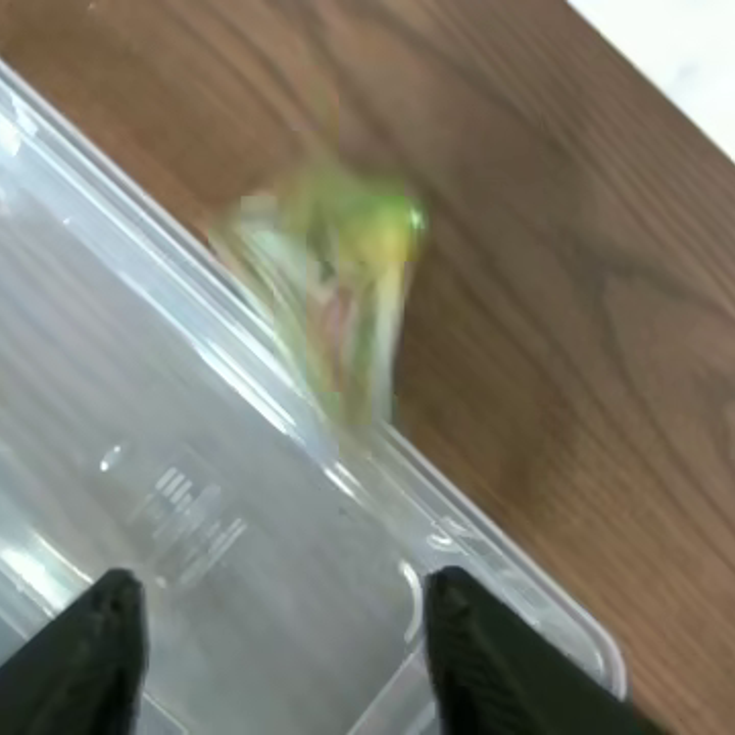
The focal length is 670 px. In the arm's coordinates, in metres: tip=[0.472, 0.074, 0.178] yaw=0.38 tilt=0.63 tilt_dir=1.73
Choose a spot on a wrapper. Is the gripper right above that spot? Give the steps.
Wrapper: pixel (323, 286)
Spot straight below the gripper: (207, 516)
Error right in the picture: about 0.049 m
Error up in the picture: about 0.100 m
Picture right, in the arm's axes = (cos(yaw), sin(yaw)) = (cos(0.38), sin(0.38)) = (0.929, 0.371)
Picture up, in the arm's axes = (-sin(yaw), cos(yaw)) = (-0.371, 0.929)
Move = error right * picture right + error up * picture up = 0.049 * (0.929, 0.371) + 0.100 * (-0.371, 0.929) = (0.008, 0.111) m
Target = tip + move = (0.472, 0.074) + (0.008, 0.111) = (0.480, 0.185) m
Length of the move = sqrt(0.008^2 + 0.111^2) = 0.111 m
Lined up (within 0.02 m)? 0.111 >= 0.02, so no
